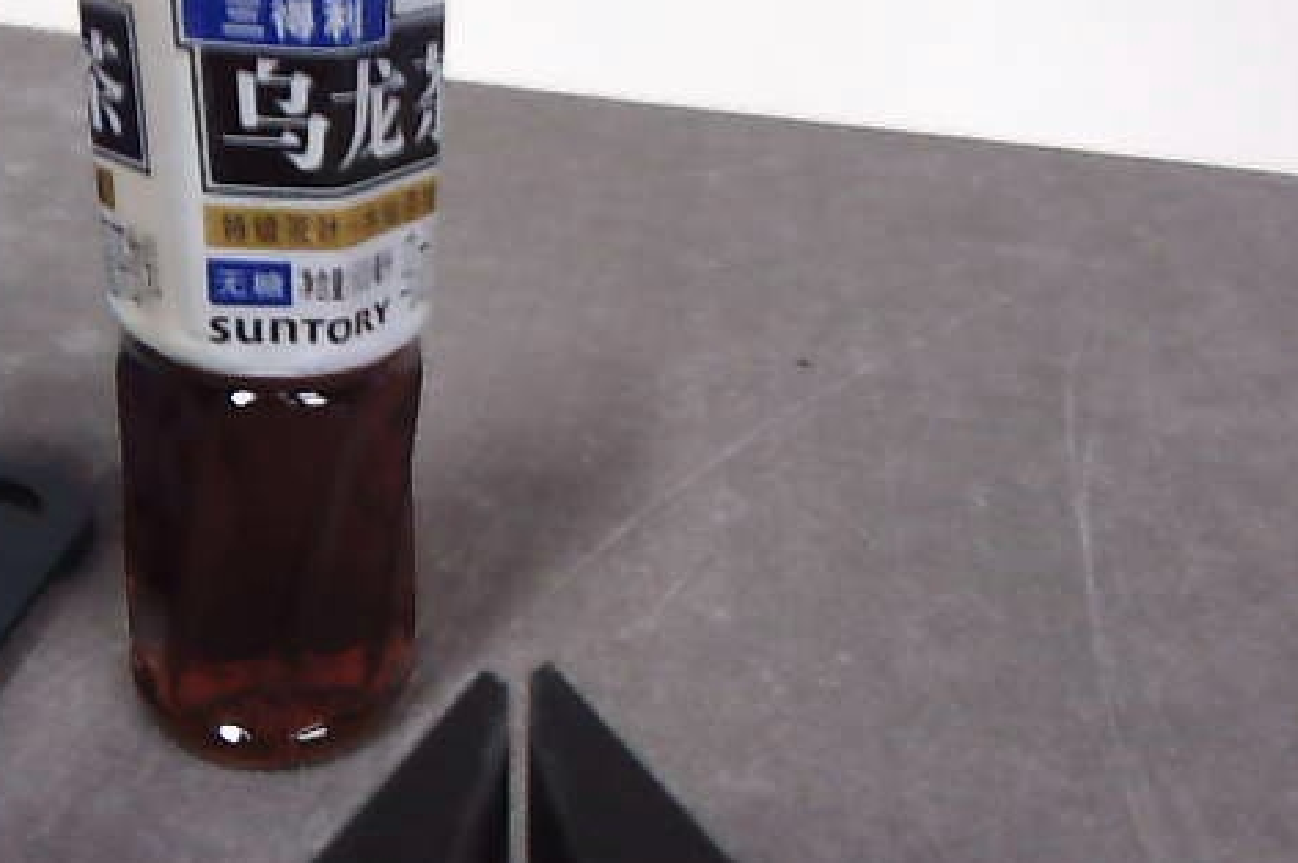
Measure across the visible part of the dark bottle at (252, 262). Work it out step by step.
Actual size ≈ 5.4 cm
Opposite edges: (108, 262), (427, 262)
Size in pixels = 427 − 108 = 319 px
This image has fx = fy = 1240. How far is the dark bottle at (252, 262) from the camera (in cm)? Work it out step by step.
Distance from the camera = focal length × actual size / size in pixels = 1240 × 5.4 / 319 = 21.0 cm
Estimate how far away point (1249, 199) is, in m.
0.636
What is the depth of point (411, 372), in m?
0.233
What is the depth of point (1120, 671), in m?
0.322
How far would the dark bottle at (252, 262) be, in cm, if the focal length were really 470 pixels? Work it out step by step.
Distance from the camera = focal length × actual size / size in pixels = 470 × 5.4 / 319 = 8.0 cm
